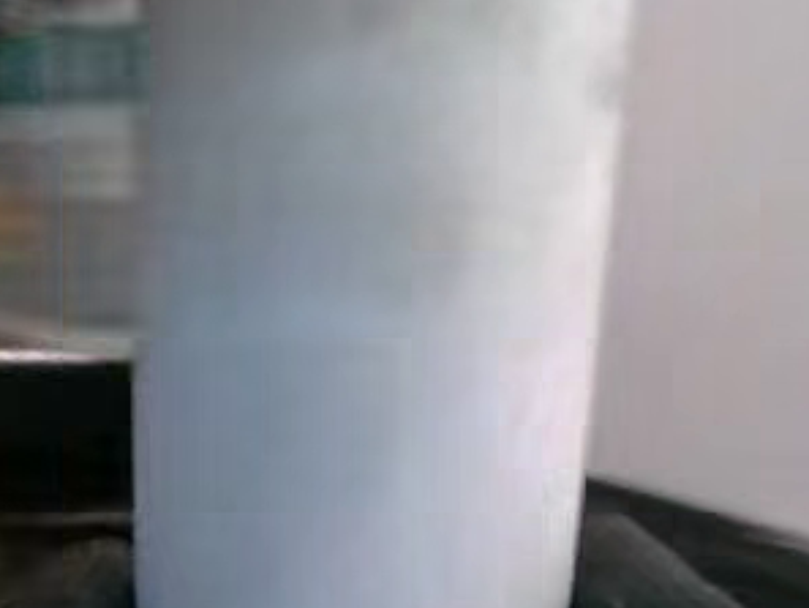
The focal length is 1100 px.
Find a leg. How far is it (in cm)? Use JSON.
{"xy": [363, 361], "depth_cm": 6.6}
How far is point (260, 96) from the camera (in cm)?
6.5
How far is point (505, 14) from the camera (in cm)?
6.2
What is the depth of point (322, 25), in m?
0.06
